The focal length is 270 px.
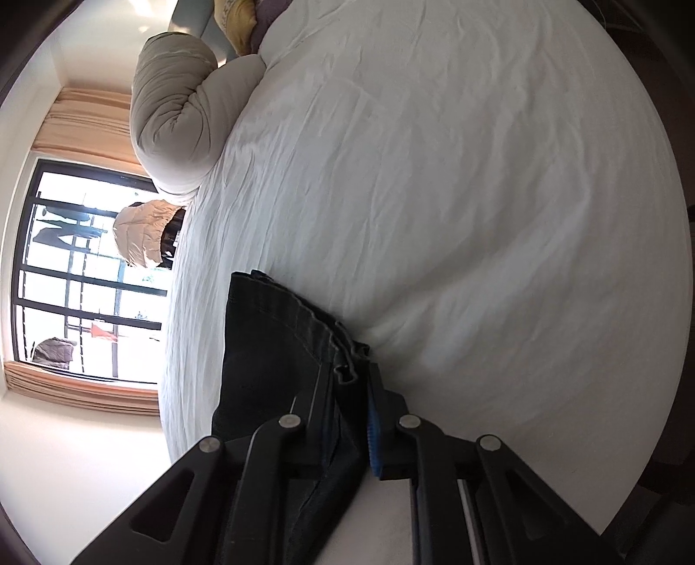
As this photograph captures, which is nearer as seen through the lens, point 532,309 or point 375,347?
point 532,309

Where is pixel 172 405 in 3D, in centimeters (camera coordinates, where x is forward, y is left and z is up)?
(71.4, 58.8, -35.2)

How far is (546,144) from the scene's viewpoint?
0.088 m

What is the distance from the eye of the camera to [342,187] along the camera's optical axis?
195 millimetres

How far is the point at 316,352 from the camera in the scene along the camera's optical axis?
0.184m

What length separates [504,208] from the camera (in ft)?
0.346

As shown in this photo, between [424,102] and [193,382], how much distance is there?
0.584 metres

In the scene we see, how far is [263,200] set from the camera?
0.310 m

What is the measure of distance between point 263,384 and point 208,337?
0.245m

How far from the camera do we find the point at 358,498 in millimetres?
141

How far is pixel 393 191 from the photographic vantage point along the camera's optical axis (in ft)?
0.515

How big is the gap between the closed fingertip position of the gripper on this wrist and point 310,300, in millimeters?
87

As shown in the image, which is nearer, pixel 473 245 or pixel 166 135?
pixel 473 245

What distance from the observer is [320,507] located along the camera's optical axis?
145mm

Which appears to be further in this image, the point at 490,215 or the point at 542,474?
the point at 490,215

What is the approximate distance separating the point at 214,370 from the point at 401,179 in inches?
14.23

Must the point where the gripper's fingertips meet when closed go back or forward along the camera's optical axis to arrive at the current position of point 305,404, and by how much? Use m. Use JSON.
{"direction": "back", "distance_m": 0.038}

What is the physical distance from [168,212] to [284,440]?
230.3 cm

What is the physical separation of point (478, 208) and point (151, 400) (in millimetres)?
2910

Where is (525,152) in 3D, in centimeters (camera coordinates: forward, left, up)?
(9.7, -8.9, 7.4)

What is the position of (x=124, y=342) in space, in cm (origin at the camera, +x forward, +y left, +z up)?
(247.2, 278.5, -52.1)

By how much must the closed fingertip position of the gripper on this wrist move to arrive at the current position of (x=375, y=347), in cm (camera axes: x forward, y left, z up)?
(2.3, -1.6, 1.0)

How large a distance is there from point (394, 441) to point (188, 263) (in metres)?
0.789

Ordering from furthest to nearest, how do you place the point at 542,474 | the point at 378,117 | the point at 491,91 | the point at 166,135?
the point at 166,135 > the point at 378,117 > the point at 491,91 > the point at 542,474

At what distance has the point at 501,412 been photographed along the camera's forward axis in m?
0.095

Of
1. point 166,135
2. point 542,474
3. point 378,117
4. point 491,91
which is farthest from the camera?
point 166,135

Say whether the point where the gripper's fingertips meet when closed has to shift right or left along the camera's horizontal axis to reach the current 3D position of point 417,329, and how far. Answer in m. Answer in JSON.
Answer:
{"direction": "right", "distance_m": 0.035}
